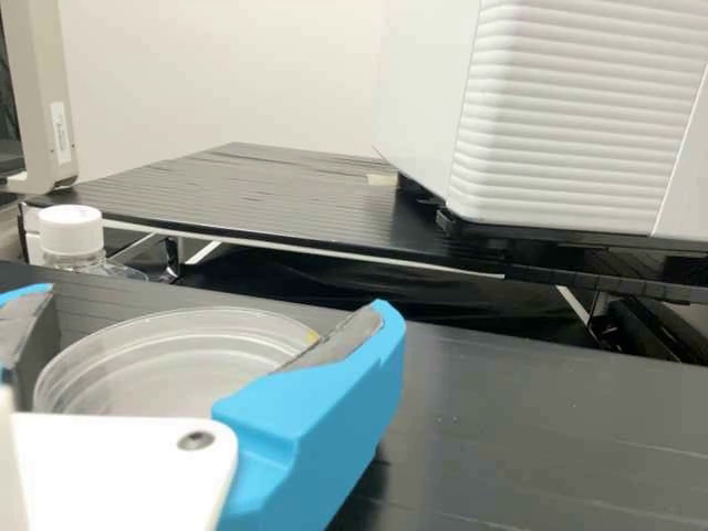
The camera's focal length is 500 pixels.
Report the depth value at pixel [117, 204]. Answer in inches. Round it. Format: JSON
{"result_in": 18}
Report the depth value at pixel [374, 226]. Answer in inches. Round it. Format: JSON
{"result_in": 19}
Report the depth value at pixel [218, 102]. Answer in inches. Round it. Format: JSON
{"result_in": 40}
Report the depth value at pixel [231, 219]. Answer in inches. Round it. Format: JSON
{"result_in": 17}
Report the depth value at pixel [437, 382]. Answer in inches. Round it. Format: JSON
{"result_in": 9}
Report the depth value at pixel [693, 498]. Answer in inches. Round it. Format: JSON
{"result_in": 6}
